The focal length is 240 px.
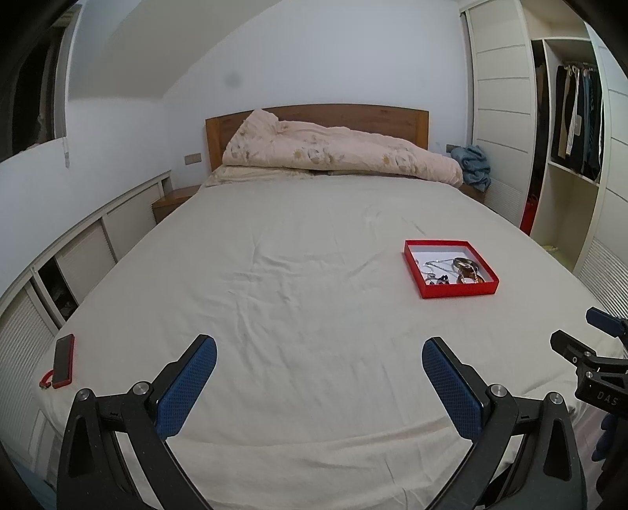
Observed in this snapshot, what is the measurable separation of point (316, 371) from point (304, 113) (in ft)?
5.999

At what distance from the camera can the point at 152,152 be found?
147.8 centimetres

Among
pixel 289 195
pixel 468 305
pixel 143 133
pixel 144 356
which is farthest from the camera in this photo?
pixel 143 133

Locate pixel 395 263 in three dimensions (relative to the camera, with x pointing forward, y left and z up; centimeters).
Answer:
(60.7, -20.0, 0.9)

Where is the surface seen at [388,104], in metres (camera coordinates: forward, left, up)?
(1.569, -0.564, 1.301)

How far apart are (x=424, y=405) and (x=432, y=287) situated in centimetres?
25.7

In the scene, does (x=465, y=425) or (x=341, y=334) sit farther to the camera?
(x=341, y=334)

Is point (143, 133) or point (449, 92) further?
point (449, 92)

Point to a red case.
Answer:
(459, 289)

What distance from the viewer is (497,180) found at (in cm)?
145.9

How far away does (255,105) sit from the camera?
1552mm

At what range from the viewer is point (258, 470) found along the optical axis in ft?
0.714

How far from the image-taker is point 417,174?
140.3 cm

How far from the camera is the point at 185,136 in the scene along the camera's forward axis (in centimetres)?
163.2

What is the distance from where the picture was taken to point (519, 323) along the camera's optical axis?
15.12 inches

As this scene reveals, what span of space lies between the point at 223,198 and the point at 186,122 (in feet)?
3.675

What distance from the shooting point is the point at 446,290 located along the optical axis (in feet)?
1.541

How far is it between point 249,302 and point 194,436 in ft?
0.992
